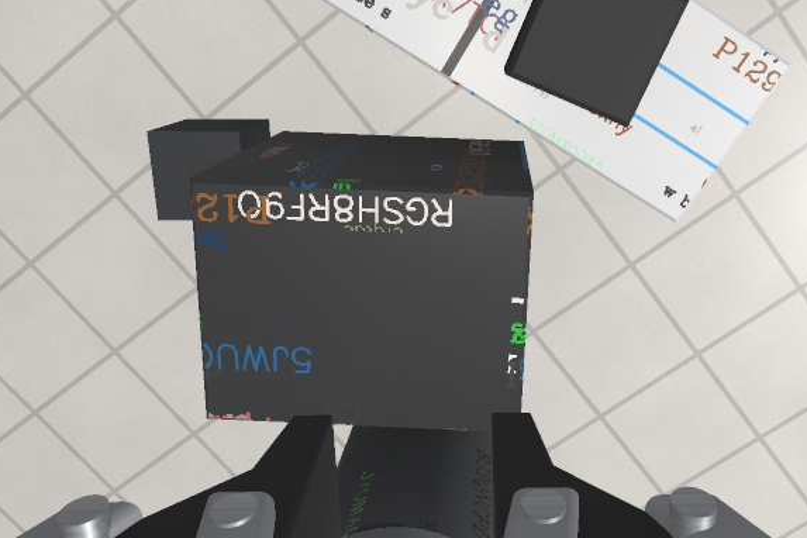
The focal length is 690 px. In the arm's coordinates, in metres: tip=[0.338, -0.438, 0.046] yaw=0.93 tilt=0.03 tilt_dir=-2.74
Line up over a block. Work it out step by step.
Block: at (193, 155)
Where the gripper would land: (440, 353)
Offset right in the picture ~ -0.060 m
Offset up in the picture ~ 0.033 m
Picture right, in the arm's axes = (cos(yaw), sin(yaw)) = (cos(0.93), sin(0.93)) = (0.598, 0.802)
Picture up, in the arm's axes = (-sin(yaw), cos(yaw)) = (-0.802, 0.598)
Move = offset right * picture right + offset up * picture up = -0.060 * (0.598, 0.802) + 0.033 * (-0.802, 0.598) = (-0.062, -0.028) m
Target = tip + move = (0.338, -0.438) + (-0.062, -0.028) = (0.276, -0.466) m
Distance to move = sqrt((-0.062)**2 + (-0.028)**2) = 0.068 m
Lined up to begin with (within 0.02 m)? 0.068 >= 0.02, so no
